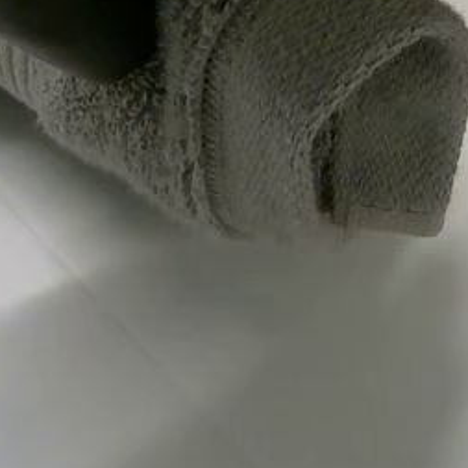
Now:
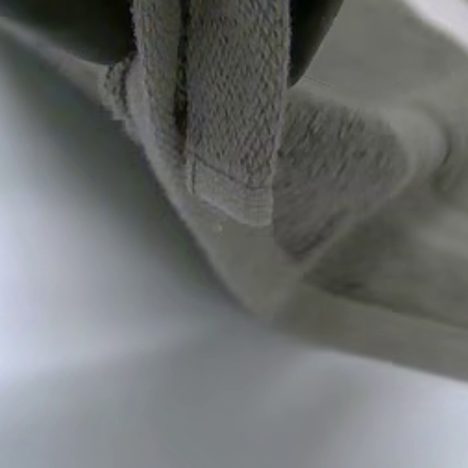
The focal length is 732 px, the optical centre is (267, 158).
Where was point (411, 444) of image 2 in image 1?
out of view
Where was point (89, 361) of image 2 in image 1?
[209, 398]
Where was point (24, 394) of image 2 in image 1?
out of view
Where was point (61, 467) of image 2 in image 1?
out of view
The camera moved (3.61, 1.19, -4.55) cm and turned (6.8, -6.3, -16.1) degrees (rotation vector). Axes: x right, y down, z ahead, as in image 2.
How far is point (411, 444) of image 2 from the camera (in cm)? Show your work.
In image 1: out of view, so can't triangulate
Depth ≈ 23.5 cm
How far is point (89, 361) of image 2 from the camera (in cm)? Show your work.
In image 1: (209, 398)
Lens distortion: small
Corrected for the turn = (209, 398) rotated by (-6.8, 6.3, 16.1) degrees = (209, 480)
Disparity in x = 209 - 89 = 120 px
Pixels from centre = 209 - 267 = -58 px
Depth = (focal length × move right - pixels from centre × move ahead) / disparity = (732 × 3.61 - (-58) × (-4.55)) / 120 = (2642.52 - 263.9) / 120 = 2378.62 / 120 = 19.8 cm
